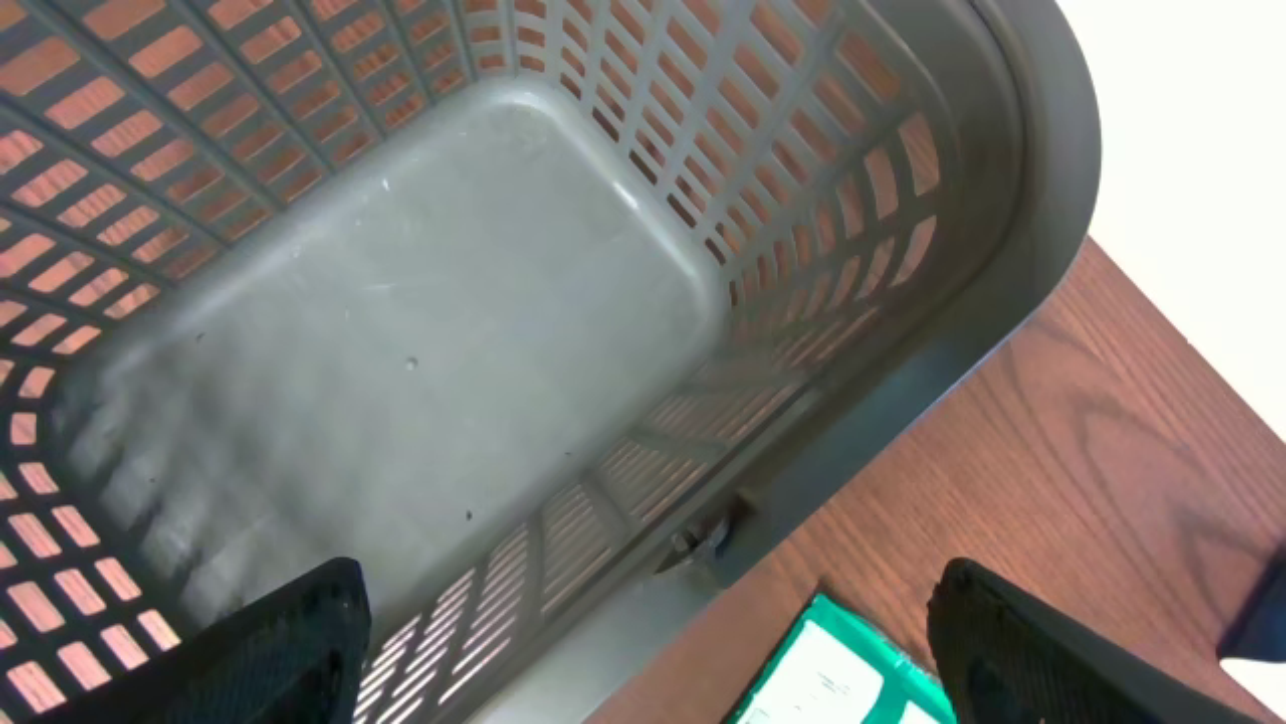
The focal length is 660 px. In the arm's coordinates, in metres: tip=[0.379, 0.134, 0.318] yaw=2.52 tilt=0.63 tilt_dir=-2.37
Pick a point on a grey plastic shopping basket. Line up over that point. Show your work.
Grey plastic shopping basket: at (463, 260)
Spot straight below the gripper: (578, 499)
Offset right in the picture ≈ -0.077 m
Offset up in the picture ≈ 0.149 m
Picture right, in the arm's axes = (cos(yaw), sin(yaw)) = (cos(2.52), sin(2.52)) = (-0.813, 0.582)
Picture up, in the arm's axes = (-sin(yaw), cos(yaw)) = (-0.582, -0.813)
Move = offset right × picture right + offset up × picture up = -0.077 × (-0.813, 0.582) + 0.149 × (-0.582, -0.813) = (-0.024, -0.166) m
Goal = tip + move = (0.379, 0.134) + (-0.024, -0.166) = (0.355, -0.032) m
Length of the move = √((-0.024)² + (-0.166)²) = 0.168 m
Lined up before the move (within 0.02 m)? 0.168 ≥ 0.02, so no
